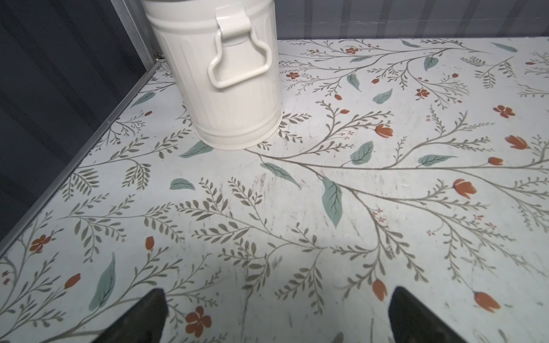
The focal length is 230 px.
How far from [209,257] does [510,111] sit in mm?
290

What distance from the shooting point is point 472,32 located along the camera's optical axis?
0.331 meters

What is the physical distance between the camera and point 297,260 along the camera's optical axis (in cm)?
14.7

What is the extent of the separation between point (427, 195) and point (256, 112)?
5.63 inches

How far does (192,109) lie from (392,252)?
178 millimetres

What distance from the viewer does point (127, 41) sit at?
14.52 inches

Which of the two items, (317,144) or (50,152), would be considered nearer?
(317,144)

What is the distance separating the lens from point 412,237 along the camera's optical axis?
149mm

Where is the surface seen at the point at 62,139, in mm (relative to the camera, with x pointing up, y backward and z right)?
(36, -277, -257)

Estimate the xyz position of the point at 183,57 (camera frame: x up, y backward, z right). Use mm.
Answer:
(71, -151, -60)

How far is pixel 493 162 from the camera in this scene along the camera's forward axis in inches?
7.02

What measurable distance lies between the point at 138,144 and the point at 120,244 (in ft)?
0.322

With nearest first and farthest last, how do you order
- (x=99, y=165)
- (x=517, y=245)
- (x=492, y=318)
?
1. (x=492, y=318)
2. (x=517, y=245)
3. (x=99, y=165)

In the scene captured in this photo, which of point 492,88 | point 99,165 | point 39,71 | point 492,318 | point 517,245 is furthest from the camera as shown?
point 39,71

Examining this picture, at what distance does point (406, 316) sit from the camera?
3.25 inches

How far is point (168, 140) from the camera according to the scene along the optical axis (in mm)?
223

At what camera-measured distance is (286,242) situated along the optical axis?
15.4 centimetres

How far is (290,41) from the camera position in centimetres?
32.9

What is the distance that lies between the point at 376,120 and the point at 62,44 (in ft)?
1.210

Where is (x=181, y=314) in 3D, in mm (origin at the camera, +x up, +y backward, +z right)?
(-78, -134, -55)

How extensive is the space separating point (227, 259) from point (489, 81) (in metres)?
0.310

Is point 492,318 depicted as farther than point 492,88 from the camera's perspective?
No

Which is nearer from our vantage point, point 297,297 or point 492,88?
point 297,297
